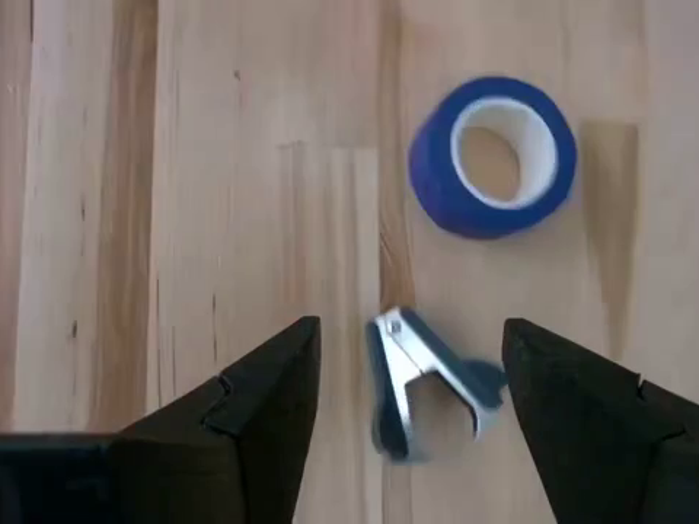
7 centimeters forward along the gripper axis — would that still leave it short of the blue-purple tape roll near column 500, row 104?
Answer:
Yes.
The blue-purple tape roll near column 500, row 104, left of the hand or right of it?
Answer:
Should be right.
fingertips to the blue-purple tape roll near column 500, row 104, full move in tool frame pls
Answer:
It's 3.9 centimeters to the right, 5.2 centimeters up and 9.7 centimeters forward.
